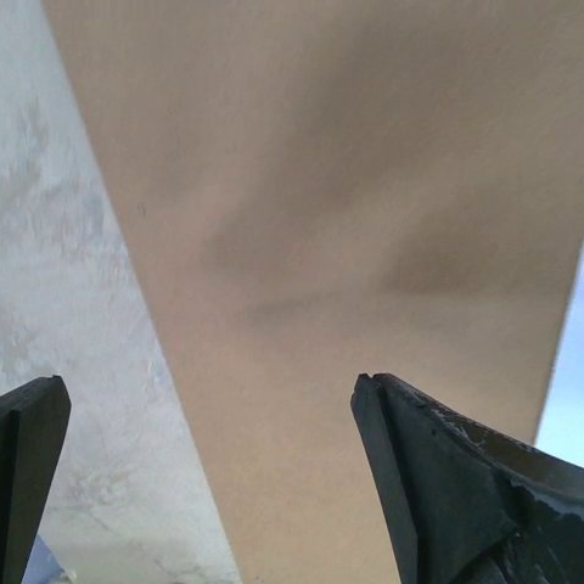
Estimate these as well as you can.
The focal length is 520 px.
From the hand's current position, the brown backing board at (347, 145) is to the right.
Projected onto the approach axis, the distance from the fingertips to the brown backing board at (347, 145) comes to 5.9 cm.
